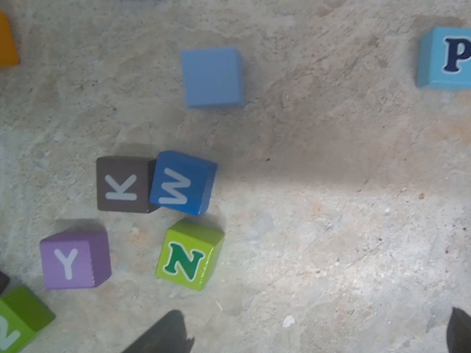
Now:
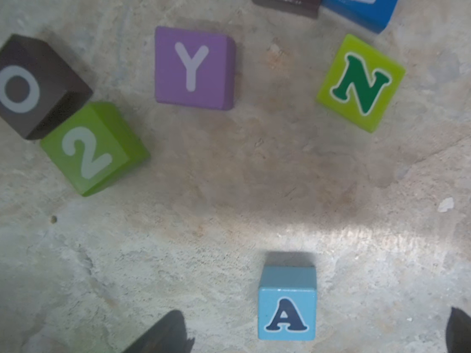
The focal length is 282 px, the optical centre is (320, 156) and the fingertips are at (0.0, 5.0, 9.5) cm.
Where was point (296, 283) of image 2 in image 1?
out of view
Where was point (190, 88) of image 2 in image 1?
[68, 278]
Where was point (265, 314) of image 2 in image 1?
out of view
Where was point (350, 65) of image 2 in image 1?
[174, 250]
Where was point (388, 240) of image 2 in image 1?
out of view
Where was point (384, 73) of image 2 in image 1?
[198, 251]
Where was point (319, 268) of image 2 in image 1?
out of view
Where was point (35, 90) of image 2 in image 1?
out of view
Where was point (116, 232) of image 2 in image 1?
out of view
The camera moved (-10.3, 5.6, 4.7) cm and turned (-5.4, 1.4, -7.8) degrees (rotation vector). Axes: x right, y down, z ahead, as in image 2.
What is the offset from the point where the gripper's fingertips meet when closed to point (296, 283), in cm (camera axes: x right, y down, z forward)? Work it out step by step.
In image 1: out of view, so can't triangulate
Depth ≈ 13.8 cm
Right of the camera ≈ -1.2 cm
Down from the camera ≈ 5.8 cm
From the fingertips = (right, down, depth) − fingertips = (-1.2, 5.8, 13.8) − (0.0, 5.0, 9.5) = (-1.2, 0.8, 4.3) cm
Between the fingers? no
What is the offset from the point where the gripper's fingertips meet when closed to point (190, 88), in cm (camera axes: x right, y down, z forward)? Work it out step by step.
In image 1: (68, 278)
Lens distortion: small
Corrected for the turn = (68, 278) rotated by (5.4, -1.4, 7.8) degrees = (51, 215)
Shift in x = 51 − 190 = -139 px
Pixels from centre = 51 − 320 = -269 px
Depth = (focal length × move right − pixels from centre × move ahead) ÷ shift = (282 × (-10.3) − (-269) × 4.7) ÷ (-139) = (-2904.6 − (-1264.3)) ÷ (-139) = -1640.3 ÷ (-139) = 11.8 cm
Right of the camera ≈ -5.4 cm
Down from the camera ≈ -2.7 cm
From the fingertips = (right, down, depth) − fingertips = (-5.4, -2.7, 11.8) − (0.0, 5.0, 9.5) = (-5.4, -7.7, 2.3) cm
Between the fingers? no
